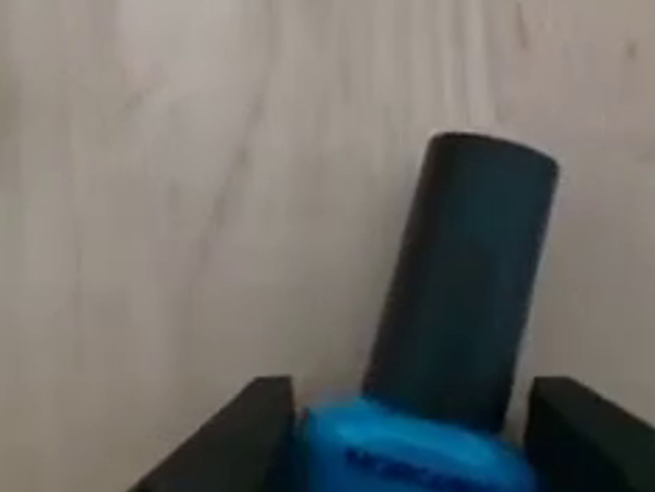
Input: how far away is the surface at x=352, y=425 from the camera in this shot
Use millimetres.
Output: 88 millimetres
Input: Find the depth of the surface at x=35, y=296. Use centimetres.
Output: 8.5 centimetres
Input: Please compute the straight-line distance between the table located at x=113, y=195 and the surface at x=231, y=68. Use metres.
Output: 0.018 metres
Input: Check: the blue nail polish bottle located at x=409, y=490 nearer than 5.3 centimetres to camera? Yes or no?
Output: No
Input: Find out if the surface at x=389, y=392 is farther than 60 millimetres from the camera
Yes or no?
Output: Yes
